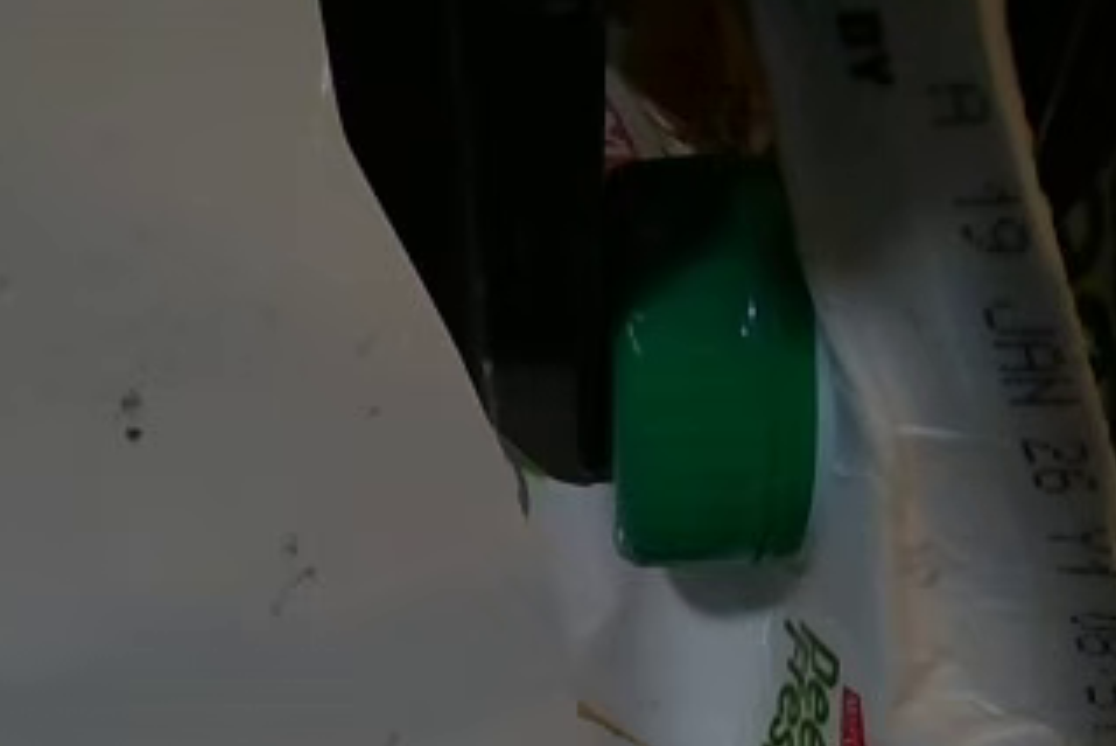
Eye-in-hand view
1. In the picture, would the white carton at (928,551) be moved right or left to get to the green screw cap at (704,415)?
left
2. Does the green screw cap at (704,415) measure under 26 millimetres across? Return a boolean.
true
